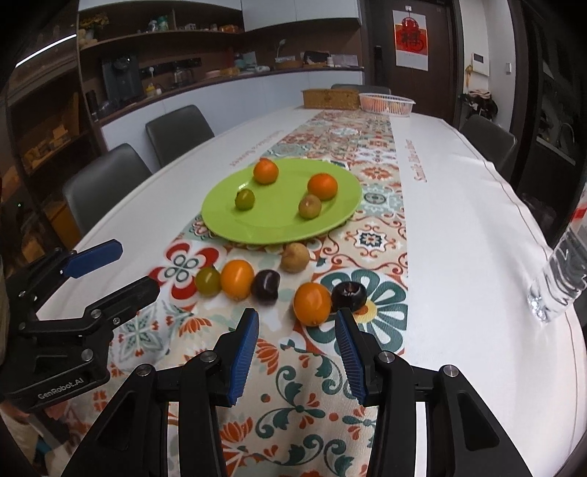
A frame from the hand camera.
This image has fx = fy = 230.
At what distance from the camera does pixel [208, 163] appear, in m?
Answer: 0.48 m
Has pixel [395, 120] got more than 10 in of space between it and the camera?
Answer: yes
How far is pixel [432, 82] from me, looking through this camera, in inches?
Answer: 57 in
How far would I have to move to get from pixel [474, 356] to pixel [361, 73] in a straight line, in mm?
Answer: 2037 mm
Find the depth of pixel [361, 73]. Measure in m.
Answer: 1.38 m
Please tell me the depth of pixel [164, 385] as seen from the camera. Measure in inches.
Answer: 2 in
